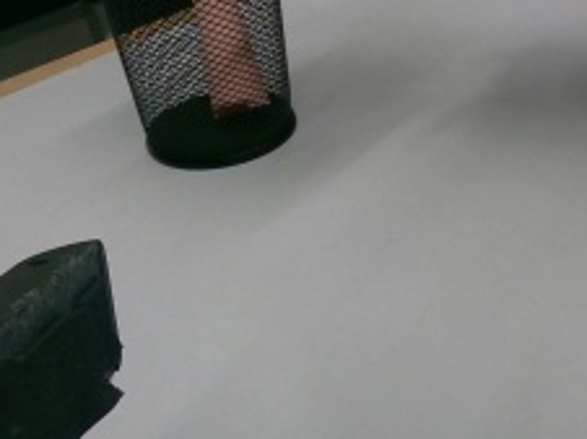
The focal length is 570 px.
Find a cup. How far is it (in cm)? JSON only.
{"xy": [170, 68], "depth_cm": 26.2}
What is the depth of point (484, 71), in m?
0.350
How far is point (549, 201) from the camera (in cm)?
24.1
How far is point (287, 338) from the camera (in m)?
0.193
